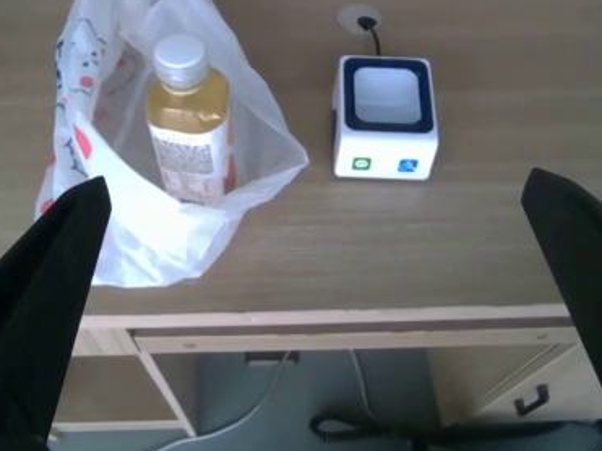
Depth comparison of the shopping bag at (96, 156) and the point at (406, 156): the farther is the point at (406, 156).
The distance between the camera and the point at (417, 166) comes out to 526 millimeters.
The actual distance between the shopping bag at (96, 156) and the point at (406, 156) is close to 278 millimeters.
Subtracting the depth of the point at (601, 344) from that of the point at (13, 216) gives 384 millimeters.
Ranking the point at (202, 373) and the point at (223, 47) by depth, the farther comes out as the point at (202, 373).
